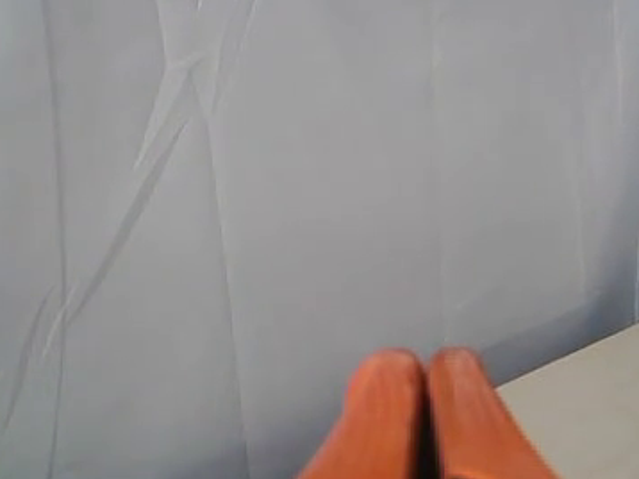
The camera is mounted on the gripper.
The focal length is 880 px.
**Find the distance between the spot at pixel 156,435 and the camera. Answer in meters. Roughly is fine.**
0.83 m

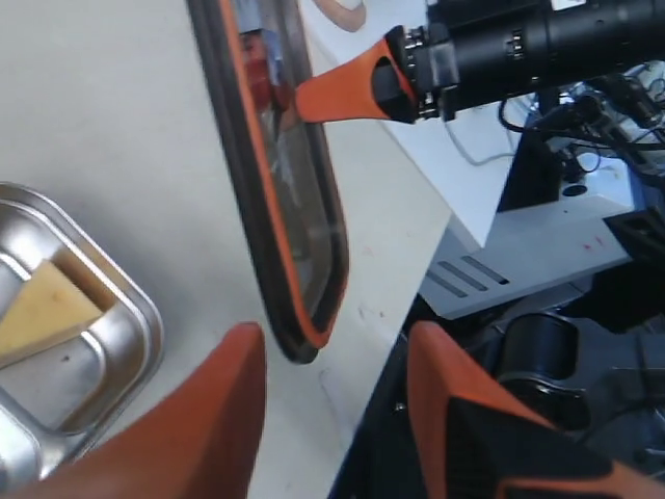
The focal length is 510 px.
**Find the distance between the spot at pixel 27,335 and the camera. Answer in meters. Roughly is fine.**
0.30 m

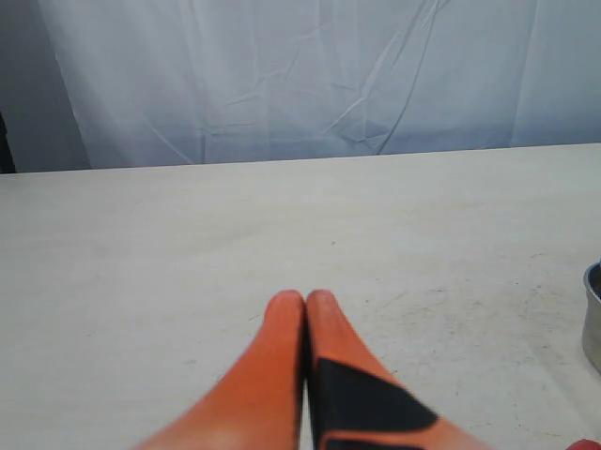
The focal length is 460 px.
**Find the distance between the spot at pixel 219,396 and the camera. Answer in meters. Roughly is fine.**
0.07 m

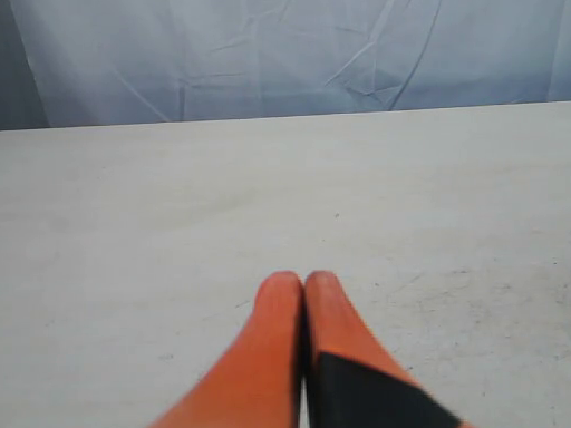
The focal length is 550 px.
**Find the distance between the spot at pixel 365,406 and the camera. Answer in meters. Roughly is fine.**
0.07 m

